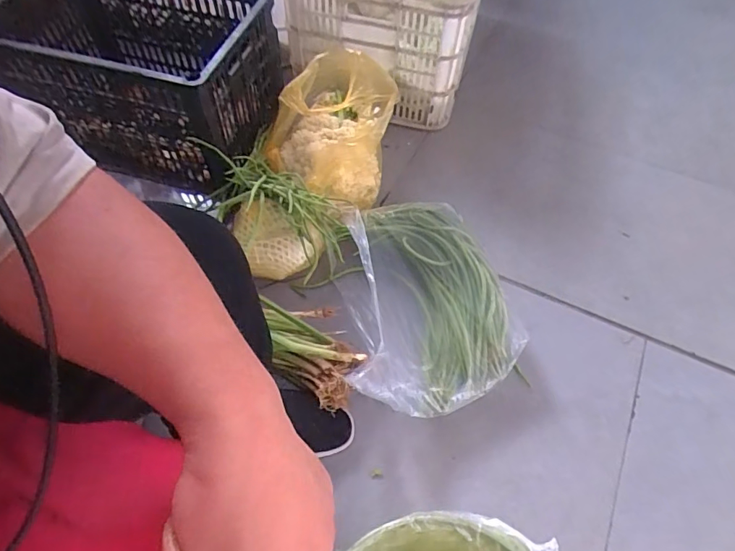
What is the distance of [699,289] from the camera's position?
916 mm

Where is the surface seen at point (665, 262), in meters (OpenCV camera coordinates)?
(0.596, -0.025, 0.945)

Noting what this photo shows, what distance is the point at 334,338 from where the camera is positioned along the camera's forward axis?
792 millimetres

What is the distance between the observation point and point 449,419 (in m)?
0.781

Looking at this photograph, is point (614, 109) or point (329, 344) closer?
point (329, 344)

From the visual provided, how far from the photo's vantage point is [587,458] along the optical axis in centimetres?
74.6

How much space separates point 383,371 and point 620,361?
1.487 ft

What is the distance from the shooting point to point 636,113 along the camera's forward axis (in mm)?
1145

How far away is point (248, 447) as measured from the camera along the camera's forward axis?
0.791 feet

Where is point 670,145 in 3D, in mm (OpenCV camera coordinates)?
(703, -302, 1099)

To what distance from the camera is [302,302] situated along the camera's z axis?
0.917 meters

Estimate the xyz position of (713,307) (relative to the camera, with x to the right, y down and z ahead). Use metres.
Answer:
(0.659, 0.061, 0.900)

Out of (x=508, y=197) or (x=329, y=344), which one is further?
(x=508, y=197)

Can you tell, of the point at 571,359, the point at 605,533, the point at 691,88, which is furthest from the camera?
the point at 691,88

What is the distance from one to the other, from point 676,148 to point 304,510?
47.33 inches

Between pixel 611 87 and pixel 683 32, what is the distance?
284mm

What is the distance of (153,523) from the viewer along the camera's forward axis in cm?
53.2

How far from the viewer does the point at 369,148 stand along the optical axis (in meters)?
0.876

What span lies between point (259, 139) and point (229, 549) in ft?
3.024

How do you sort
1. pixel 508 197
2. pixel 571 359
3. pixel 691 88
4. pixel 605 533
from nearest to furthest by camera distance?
pixel 605 533 → pixel 571 359 → pixel 508 197 → pixel 691 88

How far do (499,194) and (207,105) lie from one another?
646 millimetres

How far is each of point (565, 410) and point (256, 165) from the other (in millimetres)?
703

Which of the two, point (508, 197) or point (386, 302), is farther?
point (508, 197)
